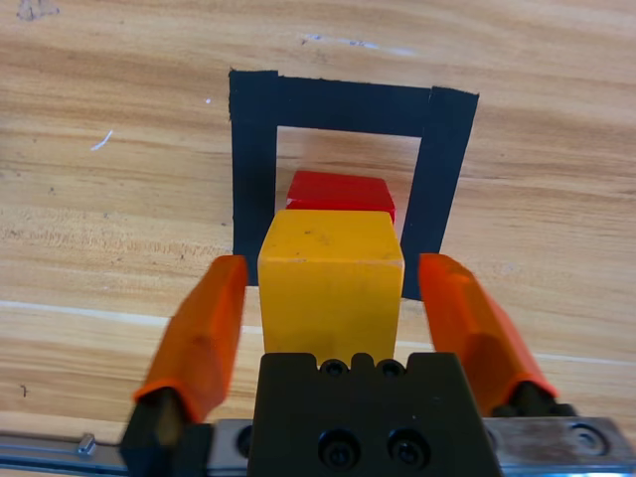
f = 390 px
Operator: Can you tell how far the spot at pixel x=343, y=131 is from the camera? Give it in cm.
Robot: 16.7 centimeters.
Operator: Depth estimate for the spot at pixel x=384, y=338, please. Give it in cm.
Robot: 12.2 centimeters.
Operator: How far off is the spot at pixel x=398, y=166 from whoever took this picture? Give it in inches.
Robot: 6.8 inches.
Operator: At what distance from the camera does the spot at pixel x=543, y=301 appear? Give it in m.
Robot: 0.201 meters.
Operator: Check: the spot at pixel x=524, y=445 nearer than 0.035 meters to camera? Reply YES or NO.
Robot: NO.
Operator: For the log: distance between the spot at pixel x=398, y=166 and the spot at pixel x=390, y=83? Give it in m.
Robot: 0.035 meters.
